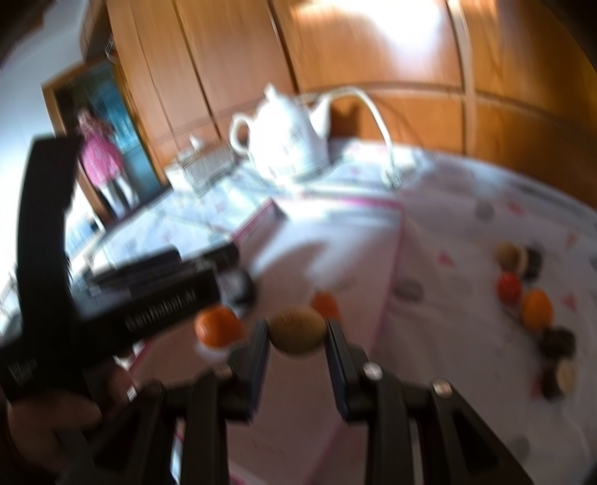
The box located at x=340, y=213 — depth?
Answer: 0.301 m
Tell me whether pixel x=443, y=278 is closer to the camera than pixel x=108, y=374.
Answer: no
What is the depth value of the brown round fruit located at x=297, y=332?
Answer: 0.103 m
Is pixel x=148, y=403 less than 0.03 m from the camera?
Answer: no
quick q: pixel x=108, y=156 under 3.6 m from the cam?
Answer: yes
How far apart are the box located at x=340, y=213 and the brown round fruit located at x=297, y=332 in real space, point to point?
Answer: 0.220 m
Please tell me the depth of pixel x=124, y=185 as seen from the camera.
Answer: 1.884 m
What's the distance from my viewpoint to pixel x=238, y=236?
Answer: 0.292 m
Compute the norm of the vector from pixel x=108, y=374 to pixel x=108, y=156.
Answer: 2.423 m
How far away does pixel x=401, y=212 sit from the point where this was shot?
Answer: 0.255 m
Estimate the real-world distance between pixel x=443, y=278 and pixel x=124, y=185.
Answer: 2.624 m
